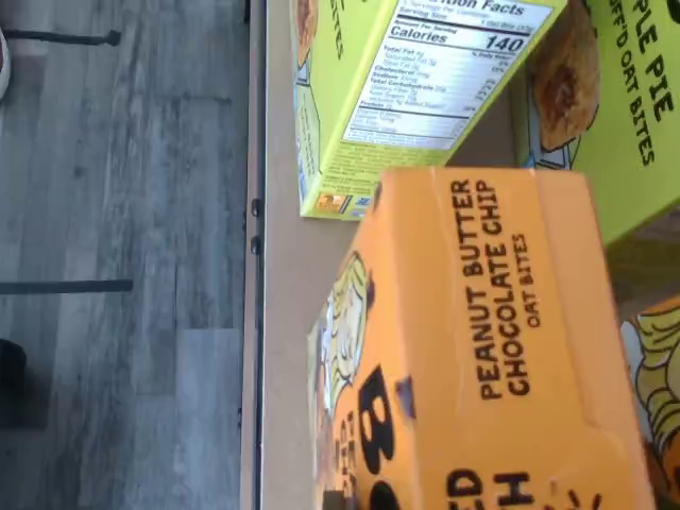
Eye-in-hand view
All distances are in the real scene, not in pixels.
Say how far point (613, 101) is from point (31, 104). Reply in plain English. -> Straight-line distance, point (613, 101) to point (31, 104): 110.8 cm.
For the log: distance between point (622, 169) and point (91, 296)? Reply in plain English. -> The estimated distance from point (91, 296) to point (622, 169) is 92.5 cm.
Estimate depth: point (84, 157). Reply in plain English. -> The distance from the camera to point (84, 157) is 109.1 cm.
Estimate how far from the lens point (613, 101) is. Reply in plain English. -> Measured from the camera, point (613, 101) is 24.3 cm away.
